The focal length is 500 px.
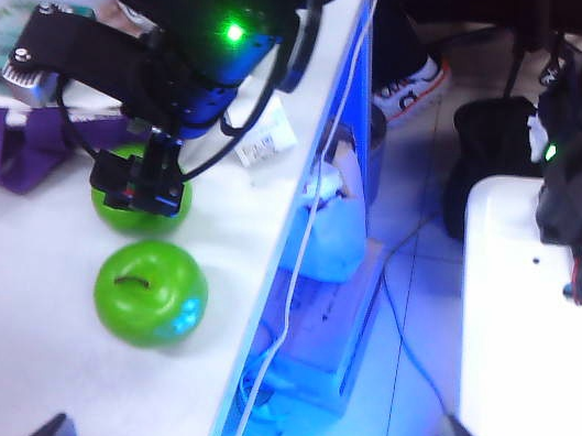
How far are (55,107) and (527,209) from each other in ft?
1.44

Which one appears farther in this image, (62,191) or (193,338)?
(62,191)

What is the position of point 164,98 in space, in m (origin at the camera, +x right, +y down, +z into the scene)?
(-0.080, -0.076, 0.321)

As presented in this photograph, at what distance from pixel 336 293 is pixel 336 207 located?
392 millimetres

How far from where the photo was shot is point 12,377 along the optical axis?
408mm

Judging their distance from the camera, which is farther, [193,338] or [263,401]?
[263,401]

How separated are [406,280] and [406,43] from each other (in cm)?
60.6

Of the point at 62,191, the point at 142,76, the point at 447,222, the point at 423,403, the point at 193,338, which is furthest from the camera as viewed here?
the point at 447,222

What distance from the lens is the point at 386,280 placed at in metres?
1.22

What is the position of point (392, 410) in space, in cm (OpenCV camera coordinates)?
(21.8, 41.3, 107.0)

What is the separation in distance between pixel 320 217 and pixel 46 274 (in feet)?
0.98

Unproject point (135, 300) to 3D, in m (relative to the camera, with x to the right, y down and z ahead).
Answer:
(-0.110, 0.058, 0.357)

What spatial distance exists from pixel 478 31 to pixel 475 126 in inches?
21.64

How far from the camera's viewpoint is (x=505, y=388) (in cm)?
34.6

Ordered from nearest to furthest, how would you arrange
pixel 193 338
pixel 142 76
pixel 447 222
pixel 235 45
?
pixel 235 45 → pixel 142 76 → pixel 193 338 → pixel 447 222

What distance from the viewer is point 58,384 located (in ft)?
1.31

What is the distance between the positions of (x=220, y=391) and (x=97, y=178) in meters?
0.18

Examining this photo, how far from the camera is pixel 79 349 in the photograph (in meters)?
0.41

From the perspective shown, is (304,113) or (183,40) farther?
(304,113)

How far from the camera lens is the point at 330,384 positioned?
946 millimetres

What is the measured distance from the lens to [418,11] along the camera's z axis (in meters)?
1.25

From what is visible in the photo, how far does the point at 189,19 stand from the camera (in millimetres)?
264

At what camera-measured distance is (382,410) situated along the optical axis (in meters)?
1.07
